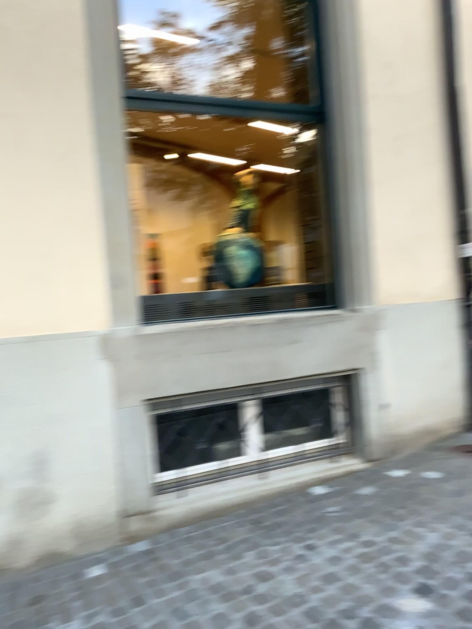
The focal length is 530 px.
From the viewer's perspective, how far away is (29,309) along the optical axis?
270 centimetres

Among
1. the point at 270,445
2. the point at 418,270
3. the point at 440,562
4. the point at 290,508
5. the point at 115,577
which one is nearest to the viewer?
the point at 440,562

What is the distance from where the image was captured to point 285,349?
126 inches

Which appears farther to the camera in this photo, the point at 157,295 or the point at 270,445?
the point at 270,445

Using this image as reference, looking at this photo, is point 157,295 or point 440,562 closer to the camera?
point 440,562

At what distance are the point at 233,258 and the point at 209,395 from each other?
0.96 m

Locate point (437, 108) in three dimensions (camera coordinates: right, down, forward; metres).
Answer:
(1.43, -1.41, 3.70)

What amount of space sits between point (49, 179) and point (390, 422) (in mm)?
2570

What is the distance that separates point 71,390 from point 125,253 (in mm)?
791

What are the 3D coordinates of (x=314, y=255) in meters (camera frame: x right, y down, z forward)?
(0.58, -0.38, 3.81)

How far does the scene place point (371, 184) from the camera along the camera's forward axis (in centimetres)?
344

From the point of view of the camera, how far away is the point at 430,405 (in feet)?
11.9

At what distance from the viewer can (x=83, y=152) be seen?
2.80 metres

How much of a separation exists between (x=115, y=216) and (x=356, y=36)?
201 cm

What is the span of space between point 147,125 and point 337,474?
7.90ft

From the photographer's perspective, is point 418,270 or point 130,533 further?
point 418,270

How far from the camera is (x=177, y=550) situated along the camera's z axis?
2.71 meters

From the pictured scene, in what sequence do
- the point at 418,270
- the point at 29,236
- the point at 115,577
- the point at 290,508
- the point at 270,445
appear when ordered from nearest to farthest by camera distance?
the point at 115,577
the point at 29,236
the point at 290,508
the point at 270,445
the point at 418,270

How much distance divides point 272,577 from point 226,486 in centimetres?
82

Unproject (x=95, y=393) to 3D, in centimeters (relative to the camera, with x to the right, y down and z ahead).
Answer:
(-74, 46, 281)

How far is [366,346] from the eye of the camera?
11.2 ft

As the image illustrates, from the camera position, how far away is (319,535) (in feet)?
8.77

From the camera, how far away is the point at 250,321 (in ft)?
10.3
